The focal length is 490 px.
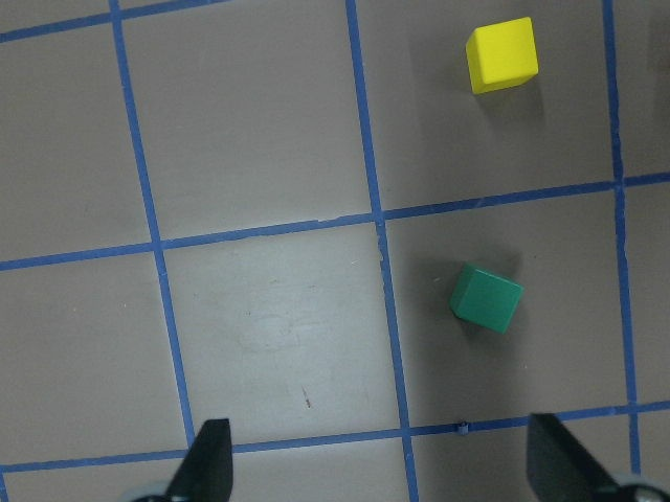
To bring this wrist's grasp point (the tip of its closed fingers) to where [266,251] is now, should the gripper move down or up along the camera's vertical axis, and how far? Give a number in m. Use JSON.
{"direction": "up", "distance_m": 0.059}

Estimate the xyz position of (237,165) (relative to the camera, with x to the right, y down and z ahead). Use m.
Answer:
(-0.105, -0.091, 0.504)

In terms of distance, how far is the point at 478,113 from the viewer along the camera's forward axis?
48.3 centimetres

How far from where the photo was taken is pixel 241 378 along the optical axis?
53.4cm

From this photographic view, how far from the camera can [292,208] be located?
50.7 cm

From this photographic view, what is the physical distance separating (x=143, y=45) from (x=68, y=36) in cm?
8.1

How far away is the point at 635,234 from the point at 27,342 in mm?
662

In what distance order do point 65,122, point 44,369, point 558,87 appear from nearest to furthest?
point 558,87, point 65,122, point 44,369

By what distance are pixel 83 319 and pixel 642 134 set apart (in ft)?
2.015

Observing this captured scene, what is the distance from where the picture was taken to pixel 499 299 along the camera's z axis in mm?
457

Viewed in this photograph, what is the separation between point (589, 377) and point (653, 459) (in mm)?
117

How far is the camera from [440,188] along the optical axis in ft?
1.623

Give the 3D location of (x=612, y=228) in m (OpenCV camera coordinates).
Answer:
(0.277, -0.025, 0.489)

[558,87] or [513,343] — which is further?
[513,343]

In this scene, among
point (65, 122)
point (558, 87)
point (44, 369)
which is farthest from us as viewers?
point (44, 369)

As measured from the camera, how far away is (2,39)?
0.503 metres

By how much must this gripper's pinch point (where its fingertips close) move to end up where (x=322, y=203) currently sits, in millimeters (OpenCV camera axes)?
(-28, -109, 344)

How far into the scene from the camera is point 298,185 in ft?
1.651

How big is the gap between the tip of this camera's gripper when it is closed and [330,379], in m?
0.377

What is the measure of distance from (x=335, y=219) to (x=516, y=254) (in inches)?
7.46

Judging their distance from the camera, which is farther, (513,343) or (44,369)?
(44,369)

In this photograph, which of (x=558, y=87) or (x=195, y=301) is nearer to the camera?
(x=558, y=87)

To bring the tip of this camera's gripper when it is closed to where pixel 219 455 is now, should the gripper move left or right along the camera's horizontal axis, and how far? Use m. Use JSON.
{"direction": "left", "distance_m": 0.044}

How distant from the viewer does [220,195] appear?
0.509 meters

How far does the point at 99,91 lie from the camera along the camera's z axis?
50.3cm

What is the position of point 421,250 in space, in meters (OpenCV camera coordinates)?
(0.087, -0.003, 0.504)

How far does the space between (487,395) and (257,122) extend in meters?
0.376
